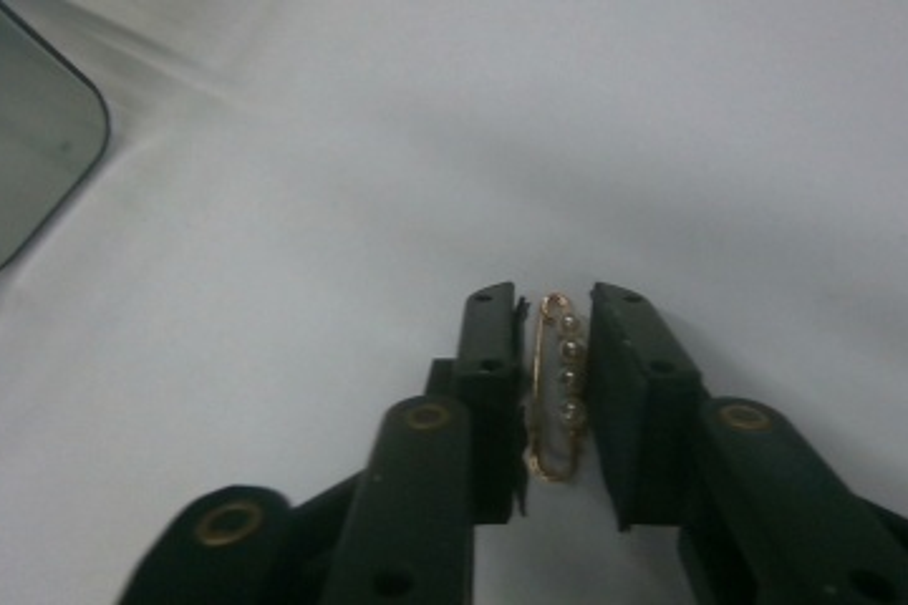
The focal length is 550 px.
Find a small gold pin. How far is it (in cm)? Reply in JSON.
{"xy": [558, 379], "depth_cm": 9.2}
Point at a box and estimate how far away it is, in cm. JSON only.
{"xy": [23, 139], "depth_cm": 14.8}
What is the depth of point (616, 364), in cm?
8.0
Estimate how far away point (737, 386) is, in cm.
10.8
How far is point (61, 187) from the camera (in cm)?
14.2
